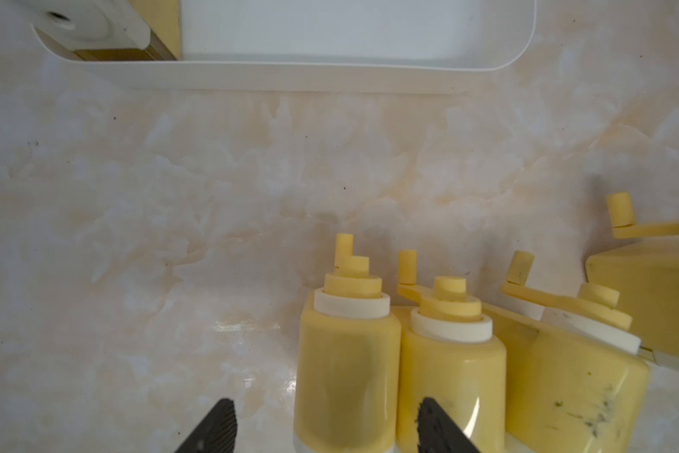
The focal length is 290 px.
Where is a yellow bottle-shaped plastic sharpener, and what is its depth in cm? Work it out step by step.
Pixel: (350, 330)
Edge pixels: (298, 353), (398, 359)
Span in the image = sqrt((398 - 298)^2 + (359 - 353)^2) = 100 px
Actual span: about 4.3 cm
Depth = focal length * actual span / span in the image = 290 * 4.3 / 100 = 12.5 cm
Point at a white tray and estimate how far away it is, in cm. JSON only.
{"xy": [255, 44], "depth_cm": 19.0}
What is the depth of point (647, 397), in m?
0.20
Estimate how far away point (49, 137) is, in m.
0.19
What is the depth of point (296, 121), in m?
0.19
